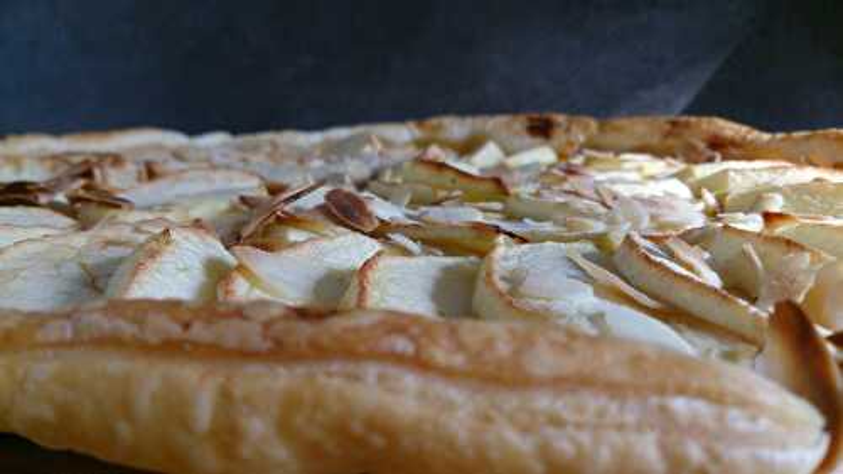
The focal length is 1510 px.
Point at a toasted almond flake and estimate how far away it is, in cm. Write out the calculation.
Location: (612, 280)
Opposite edges: (569, 253), (663, 307)
Span in pixels = sqrt((663 - 569)^2 + (307 - 253)^2) = 108 px
True span ≈ 1.9 cm
Distance = focal length * true span / span in pixels = 1510 * 1.9 / 108 = 26.6 cm
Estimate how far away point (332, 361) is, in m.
0.22
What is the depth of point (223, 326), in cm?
23.0
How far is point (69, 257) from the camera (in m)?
0.30
